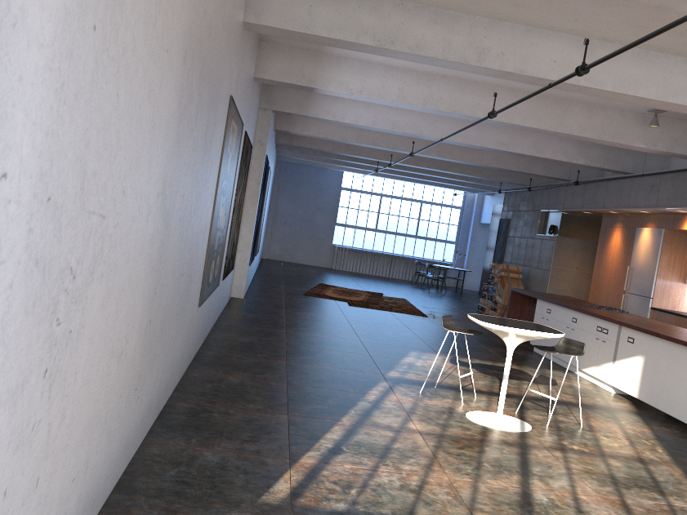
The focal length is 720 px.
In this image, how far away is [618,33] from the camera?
7243 millimetres

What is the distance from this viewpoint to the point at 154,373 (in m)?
4.87

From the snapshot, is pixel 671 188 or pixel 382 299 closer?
pixel 671 188

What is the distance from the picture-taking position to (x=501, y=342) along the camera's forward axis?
1277cm

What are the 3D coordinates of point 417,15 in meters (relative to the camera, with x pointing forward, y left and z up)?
(7.40, -0.75, 2.49)

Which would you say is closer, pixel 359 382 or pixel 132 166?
pixel 132 166

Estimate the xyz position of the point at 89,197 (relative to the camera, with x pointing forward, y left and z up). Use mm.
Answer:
(2551, 887, 208)

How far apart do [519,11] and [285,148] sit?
13.9 meters

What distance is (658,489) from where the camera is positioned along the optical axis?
17.8 feet

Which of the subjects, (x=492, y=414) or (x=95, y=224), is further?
(x=492, y=414)

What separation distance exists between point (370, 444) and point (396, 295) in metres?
13.6

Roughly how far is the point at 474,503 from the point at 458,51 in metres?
4.72

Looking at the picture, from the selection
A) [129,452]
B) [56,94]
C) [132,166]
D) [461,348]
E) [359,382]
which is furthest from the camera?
[461,348]

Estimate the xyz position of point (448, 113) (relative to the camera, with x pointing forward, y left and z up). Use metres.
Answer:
(10.49, -1.53, 2.11)

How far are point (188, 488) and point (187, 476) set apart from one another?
19cm

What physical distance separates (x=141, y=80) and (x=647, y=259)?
11661 millimetres

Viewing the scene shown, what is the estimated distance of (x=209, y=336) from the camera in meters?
8.93

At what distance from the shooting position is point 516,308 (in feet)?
44.0

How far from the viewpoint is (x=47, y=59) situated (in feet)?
6.32

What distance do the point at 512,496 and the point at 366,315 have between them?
892 centimetres

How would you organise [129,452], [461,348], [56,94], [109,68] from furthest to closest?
[461,348] > [129,452] > [109,68] > [56,94]

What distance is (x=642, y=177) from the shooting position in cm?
1262

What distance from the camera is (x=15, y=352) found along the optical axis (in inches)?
80.0
